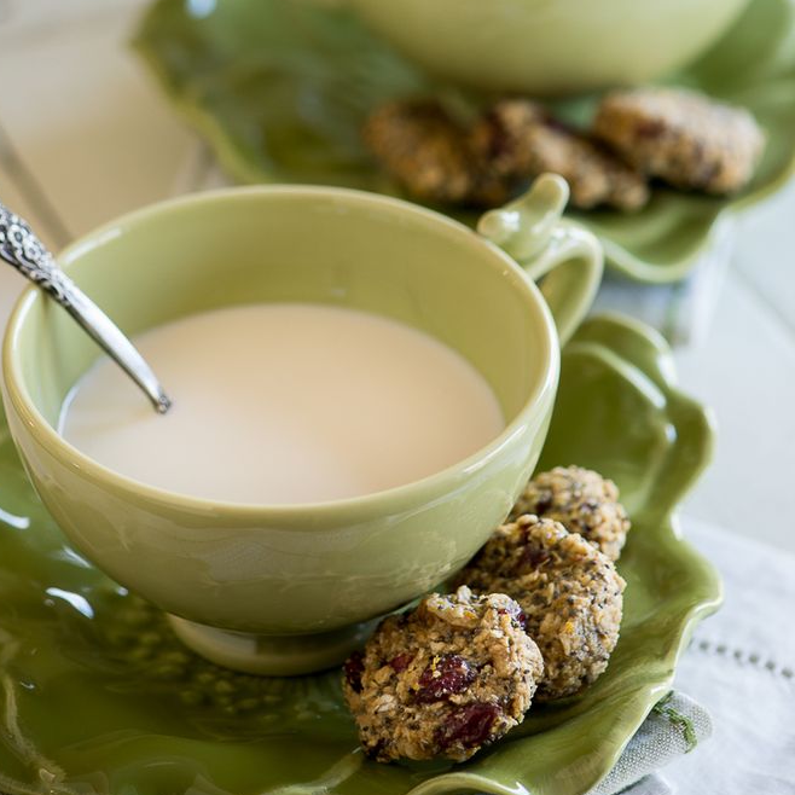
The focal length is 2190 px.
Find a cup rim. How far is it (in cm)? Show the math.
Location: (277, 509)
Edge pixels: (6, 378), (557, 349)
Size in pixels = √((557 - 6)² + (378 - 349)²) = 552 px
Physical size ≈ 10.7 cm
Distance = focal length × physical size / size in pixels = 2190 × 10.7 / 552 = 42.5 cm
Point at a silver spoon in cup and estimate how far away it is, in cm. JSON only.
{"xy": [24, 253], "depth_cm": 44.9}
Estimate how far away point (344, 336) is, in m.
0.493
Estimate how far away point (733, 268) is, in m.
0.599
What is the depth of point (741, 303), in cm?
58.5
